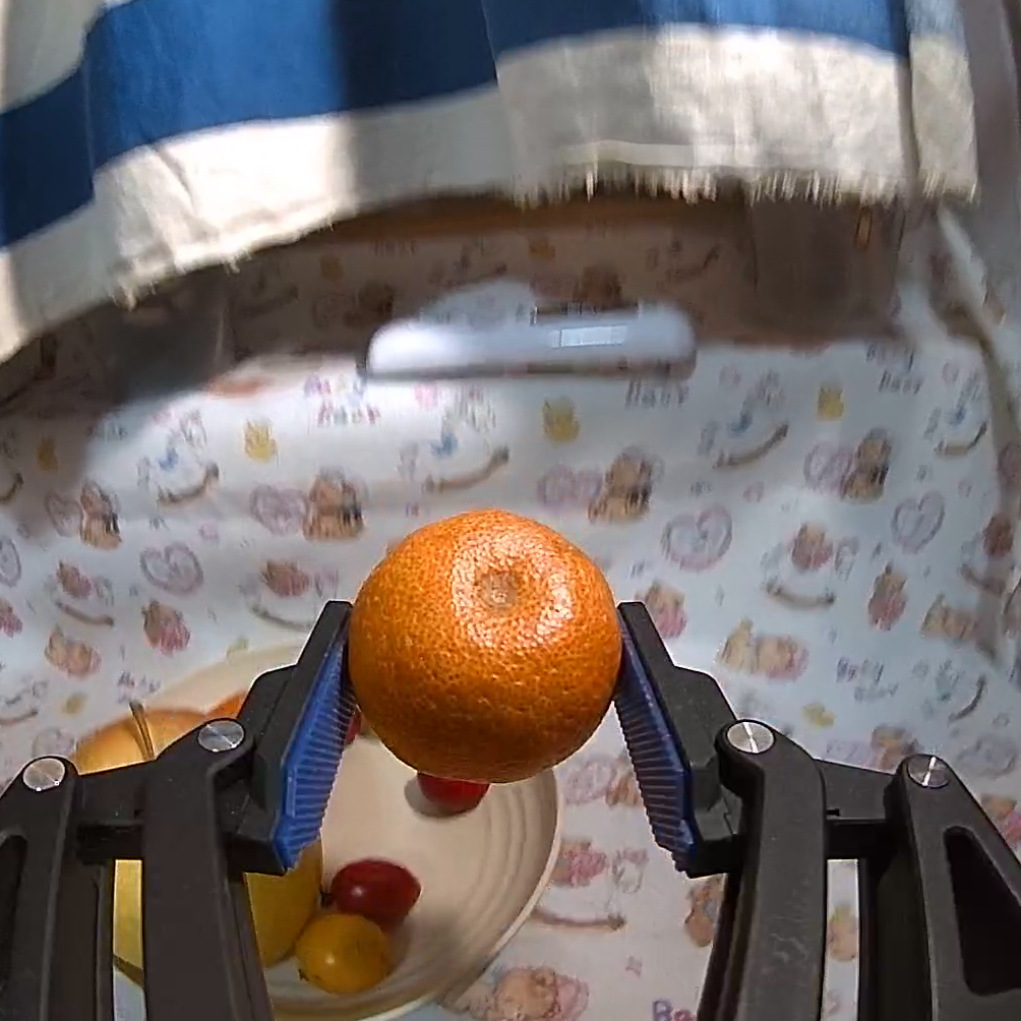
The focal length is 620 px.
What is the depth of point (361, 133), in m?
0.254
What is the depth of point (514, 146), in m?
0.211
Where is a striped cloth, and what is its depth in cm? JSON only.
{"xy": [29, 46], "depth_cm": 17.8}
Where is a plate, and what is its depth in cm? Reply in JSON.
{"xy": [482, 867], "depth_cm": 18.2}
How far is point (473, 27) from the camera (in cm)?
24.1
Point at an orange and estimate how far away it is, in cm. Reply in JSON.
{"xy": [487, 628], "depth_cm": 9.5}
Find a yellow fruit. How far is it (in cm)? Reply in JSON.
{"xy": [341, 954], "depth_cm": 13.3}
